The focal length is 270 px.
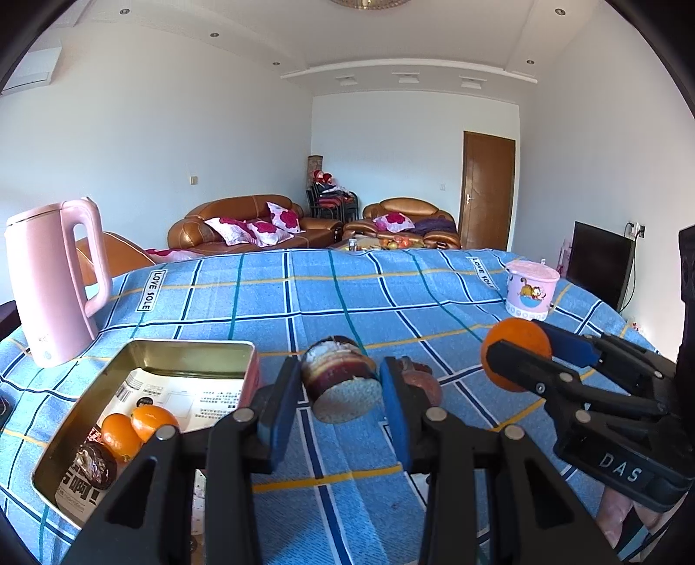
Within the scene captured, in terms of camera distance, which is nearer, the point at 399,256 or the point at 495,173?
the point at 399,256

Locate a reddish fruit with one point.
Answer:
(423, 380)

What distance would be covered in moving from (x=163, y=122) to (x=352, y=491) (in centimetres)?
288.1

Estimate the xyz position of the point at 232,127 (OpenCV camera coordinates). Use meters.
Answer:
(-1.278, -2.022, 2.505)

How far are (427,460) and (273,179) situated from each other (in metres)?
3.91

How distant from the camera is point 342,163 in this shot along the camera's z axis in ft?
13.36

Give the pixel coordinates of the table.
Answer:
[326,296]

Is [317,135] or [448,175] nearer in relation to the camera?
[448,175]

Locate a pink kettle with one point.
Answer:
(57, 283)

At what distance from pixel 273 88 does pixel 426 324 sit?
409.7 cm

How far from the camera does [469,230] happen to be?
377.3 centimetres

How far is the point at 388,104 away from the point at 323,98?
117.9 centimetres

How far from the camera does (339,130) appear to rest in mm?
3875

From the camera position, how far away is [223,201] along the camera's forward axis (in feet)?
8.22

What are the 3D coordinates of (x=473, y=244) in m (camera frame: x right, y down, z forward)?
(2.144, -0.856, 3.822)

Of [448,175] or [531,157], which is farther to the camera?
[448,175]

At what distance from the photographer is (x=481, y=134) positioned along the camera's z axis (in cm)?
316.2

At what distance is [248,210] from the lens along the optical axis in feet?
9.01

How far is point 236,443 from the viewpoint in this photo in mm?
64

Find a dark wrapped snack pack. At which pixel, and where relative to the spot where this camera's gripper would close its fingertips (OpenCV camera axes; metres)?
(341,384), offset (0.001, 0.000, -0.027)

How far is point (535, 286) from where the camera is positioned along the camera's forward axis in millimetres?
340

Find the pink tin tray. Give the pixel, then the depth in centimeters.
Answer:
(143, 347), 21.8 centimeters

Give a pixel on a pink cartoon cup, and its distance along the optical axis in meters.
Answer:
(529, 291), 0.350 meters
